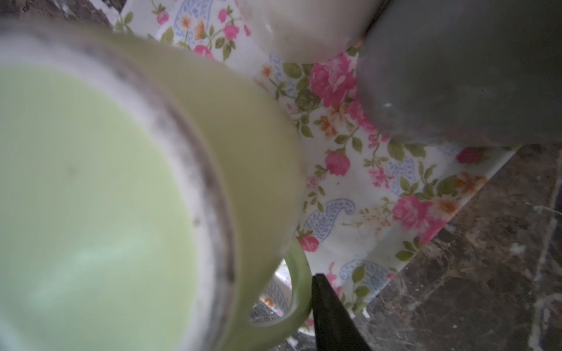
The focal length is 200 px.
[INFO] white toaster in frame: no
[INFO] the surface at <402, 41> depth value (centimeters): 7.6
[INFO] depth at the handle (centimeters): 8.1
